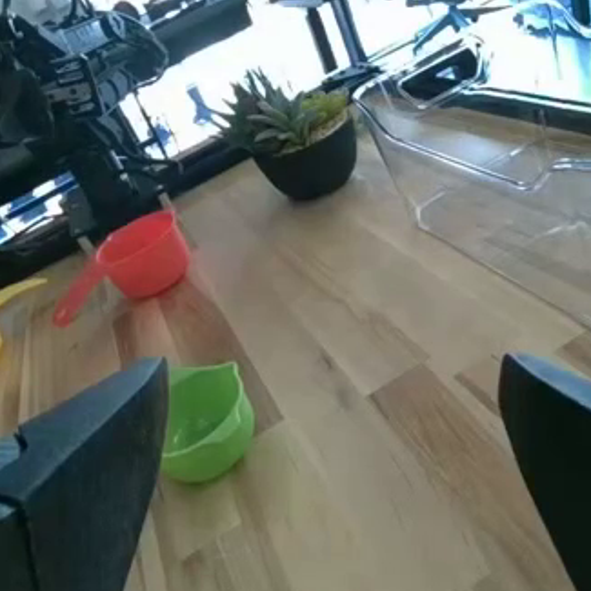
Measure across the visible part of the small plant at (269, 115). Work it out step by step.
Actual size: about 10.0 cm
Opposite edges: (228, 105), (331, 130)
Apparent size = sqrt((331 - 228)^2 + (130 - 105)^2) = 106 px
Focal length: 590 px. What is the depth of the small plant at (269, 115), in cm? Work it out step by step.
Depth = focal length * actual size / apparent size = 590 * 10.0 / 106 = 55.7 cm
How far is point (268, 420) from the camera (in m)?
0.345
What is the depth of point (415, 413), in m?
0.306
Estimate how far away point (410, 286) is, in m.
0.396
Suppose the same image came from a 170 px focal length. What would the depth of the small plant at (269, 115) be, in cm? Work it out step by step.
Depth = focal length * actual size / apparent size = 170 * 10.0 / 106 = 16.0 cm
